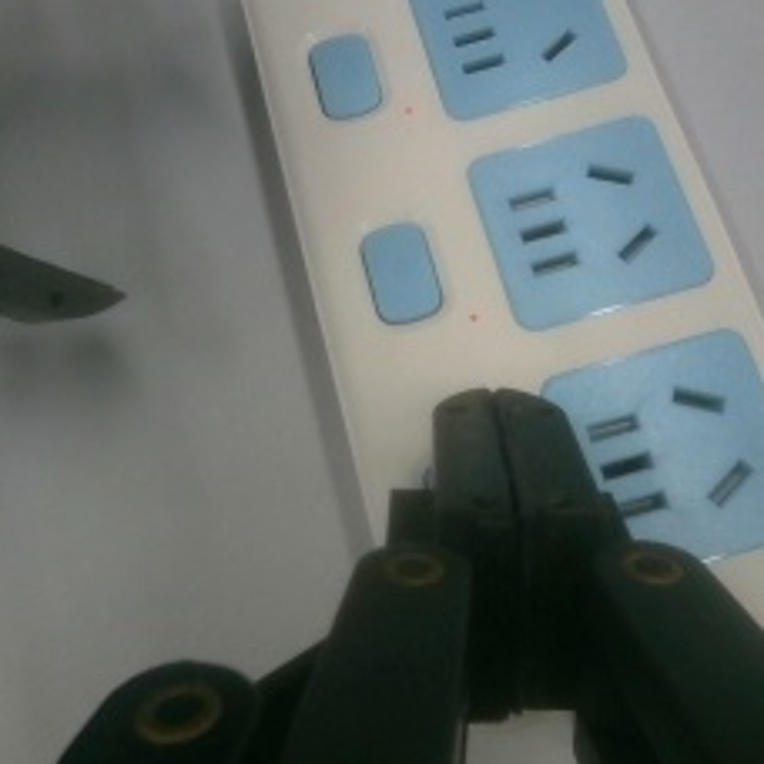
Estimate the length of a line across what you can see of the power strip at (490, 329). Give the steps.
True size ≈ 6.9 cm
Endpoints: (337, 368), (737, 268)
Size in the image = √((737 − 337)² + (368 − 268)²) = 412 px
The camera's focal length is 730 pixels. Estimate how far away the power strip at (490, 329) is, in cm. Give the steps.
Distance from the camera = focal length × true size / size in the image = 730 × 6.9 / 412 = 12.2 cm
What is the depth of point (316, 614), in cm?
14.0
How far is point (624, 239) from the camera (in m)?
0.124
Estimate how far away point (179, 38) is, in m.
0.177
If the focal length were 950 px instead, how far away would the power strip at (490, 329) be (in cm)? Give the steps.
Distance from the camera = focal length × true size / size in the image = 950 × 6.9 / 412 = 15.9 cm
